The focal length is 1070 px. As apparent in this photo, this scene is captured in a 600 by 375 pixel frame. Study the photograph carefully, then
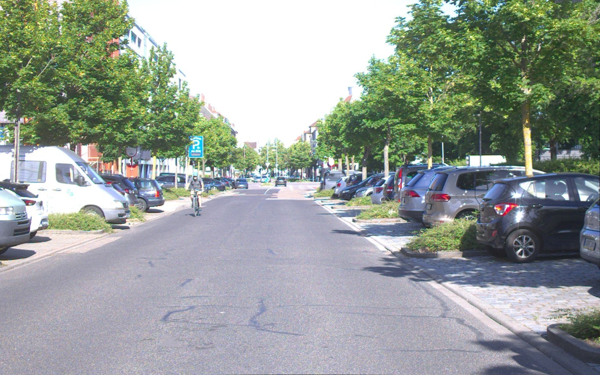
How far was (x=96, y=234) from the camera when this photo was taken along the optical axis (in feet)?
94.3

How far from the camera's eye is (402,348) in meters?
9.47

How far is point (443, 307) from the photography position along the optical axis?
12768mm

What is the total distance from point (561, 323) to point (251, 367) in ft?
10.0

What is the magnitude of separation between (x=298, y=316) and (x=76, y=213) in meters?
19.5

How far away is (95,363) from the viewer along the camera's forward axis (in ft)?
28.7

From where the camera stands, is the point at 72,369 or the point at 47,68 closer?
the point at 72,369

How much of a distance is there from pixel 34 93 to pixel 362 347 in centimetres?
2227

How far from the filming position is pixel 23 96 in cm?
2928

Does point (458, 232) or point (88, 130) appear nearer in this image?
point (458, 232)

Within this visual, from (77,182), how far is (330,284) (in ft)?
60.9

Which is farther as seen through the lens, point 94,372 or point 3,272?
point 3,272

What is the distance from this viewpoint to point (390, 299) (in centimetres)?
1333

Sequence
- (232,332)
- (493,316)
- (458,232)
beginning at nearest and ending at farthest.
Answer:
(232,332)
(493,316)
(458,232)

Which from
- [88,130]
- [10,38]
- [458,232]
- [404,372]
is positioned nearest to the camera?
[404,372]

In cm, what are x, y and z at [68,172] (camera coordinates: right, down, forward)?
(-682, -34, 3181)

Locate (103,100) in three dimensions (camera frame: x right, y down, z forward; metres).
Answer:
(-7.18, -3.08, 39.64)

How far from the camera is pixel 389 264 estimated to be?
1920 centimetres

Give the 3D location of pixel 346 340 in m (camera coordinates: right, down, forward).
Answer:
(0.45, 1.45, 9.97)

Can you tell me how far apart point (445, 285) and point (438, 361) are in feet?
20.6

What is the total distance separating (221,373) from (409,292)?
6.14m

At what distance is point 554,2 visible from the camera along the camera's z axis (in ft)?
63.1

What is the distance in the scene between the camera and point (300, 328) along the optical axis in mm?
10618
